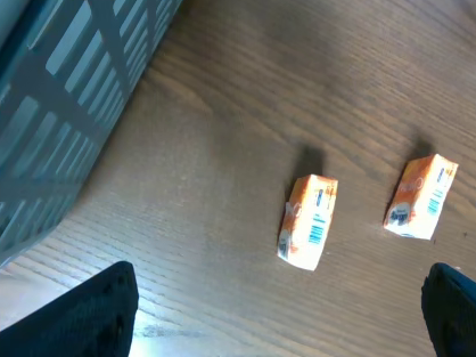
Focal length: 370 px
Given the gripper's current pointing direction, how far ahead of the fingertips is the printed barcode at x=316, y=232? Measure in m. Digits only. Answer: 0.168
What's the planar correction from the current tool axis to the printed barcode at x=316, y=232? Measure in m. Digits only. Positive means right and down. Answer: (0.032, 0.116)
